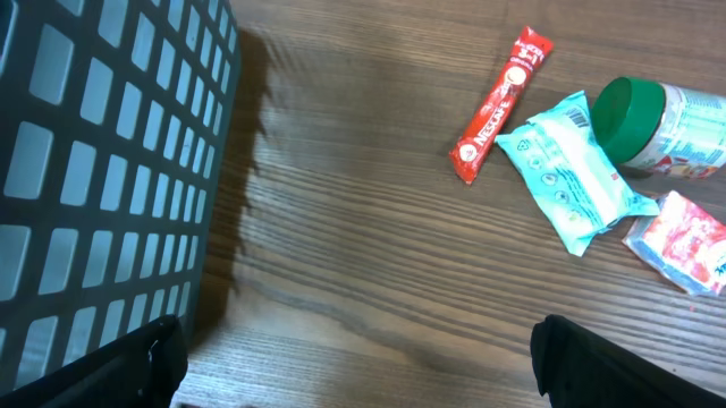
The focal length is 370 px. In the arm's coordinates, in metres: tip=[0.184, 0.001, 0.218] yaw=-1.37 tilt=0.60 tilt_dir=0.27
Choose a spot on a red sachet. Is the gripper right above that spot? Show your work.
Red sachet: at (533, 47)
Spot straight below the gripper: (376, 279)
Gap right in the picture: about 0.144 m
Gap up in the picture: about 0.210 m
Picture right, in the arm's axes = (cos(yaw), sin(yaw)) = (cos(-1.37), sin(-1.37)) = (0.199, -0.980)
Picture up, in the arm's axes = (-sin(yaw), cos(yaw)) = (0.980, 0.199)
Move = gap right * picture right + gap up * picture up = 0.144 * (0.199, -0.980) + 0.210 * (0.980, 0.199) = (0.234, -0.099) m
Goal = tip + move = (0.184, 0.001) + (0.234, -0.099) = (0.418, -0.098) m
Distance to move = sqrt(0.234^2 + (-0.099)^2) = 0.254 m
Lined up (within 0.02 m)? 0.254 >= 0.02, so no
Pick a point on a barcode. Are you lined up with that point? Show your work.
Barcode: at (575, 115)
Spot straight below the gripper: (376, 279)
Gap right in the picture: about 0.164 m
Gap up in the picture: about 0.136 m
Picture right, in the arm's axes = (cos(yaw), sin(yaw)) = (cos(-1.37), sin(-1.37)) = (0.199, -0.980)
Picture up, in the arm's axes = (-sin(yaw), cos(yaw)) = (0.980, 0.199)
Move = gap right * picture right + gap up * picture up = 0.164 * (0.199, -0.980) + 0.136 * (0.980, 0.199) = (0.166, -0.134) m
Goal = tip + move = (0.184, 0.001) + (0.166, -0.134) = (0.350, -0.133) m
Distance to move = sqrt(0.166^2 + (-0.134)^2) = 0.213 m
Lined up (within 0.02 m)? 0.213 >= 0.02, so no
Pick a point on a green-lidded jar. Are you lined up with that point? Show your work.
Green-lidded jar: at (659, 120)
Spot straight below the gripper: (376, 279)
Gap right in the picture: about 0.208 m
Gap up in the picture: about 0.119 m
Picture right, in the arm's axes = (cos(yaw), sin(yaw)) = (cos(-1.37), sin(-1.37)) = (0.199, -0.980)
Picture up, in the arm's axes = (-sin(yaw), cos(yaw)) = (0.980, 0.199)
Move = gap right * picture right + gap up * picture up = 0.208 * (0.199, -0.980) + 0.119 * (0.980, 0.199) = (0.158, -0.180) m
Goal = tip + move = (0.184, 0.001) + (0.158, -0.180) = (0.342, -0.179) m
Distance to move = sqrt(0.158^2 + (-0.180)^2) = 0.240 m
Lined up (within 0.02 m)? 0.240 >= 0.02, so no
